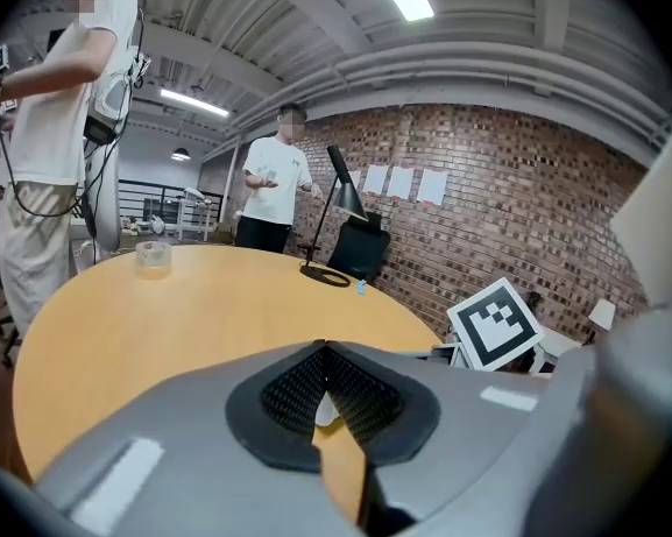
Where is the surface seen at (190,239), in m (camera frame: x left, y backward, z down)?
(2.929, -2.868, -0.557)

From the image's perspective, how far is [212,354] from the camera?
0.744ft

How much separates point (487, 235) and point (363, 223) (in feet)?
3.41

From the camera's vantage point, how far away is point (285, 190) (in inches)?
45.75

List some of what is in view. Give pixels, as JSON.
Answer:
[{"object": "clear round container", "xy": [154, 252]}]

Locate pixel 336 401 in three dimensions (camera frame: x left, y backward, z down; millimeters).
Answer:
(-1, -101, 87)

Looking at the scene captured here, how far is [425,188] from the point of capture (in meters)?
1.38

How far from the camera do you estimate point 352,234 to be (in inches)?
64.02

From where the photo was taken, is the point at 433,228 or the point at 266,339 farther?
the point at 433,228

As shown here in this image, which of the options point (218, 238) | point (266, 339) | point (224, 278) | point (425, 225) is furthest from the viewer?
point (218, 238)

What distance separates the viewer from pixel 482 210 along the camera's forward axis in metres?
1.14

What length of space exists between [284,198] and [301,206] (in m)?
1.20

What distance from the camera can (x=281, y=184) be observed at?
112.8 centimetres

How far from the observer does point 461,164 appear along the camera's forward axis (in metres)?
1.18

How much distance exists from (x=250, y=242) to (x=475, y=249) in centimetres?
174.4

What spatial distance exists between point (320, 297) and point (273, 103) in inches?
130.22

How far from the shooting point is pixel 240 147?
3.52 m

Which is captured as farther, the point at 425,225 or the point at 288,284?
the point at 425,225
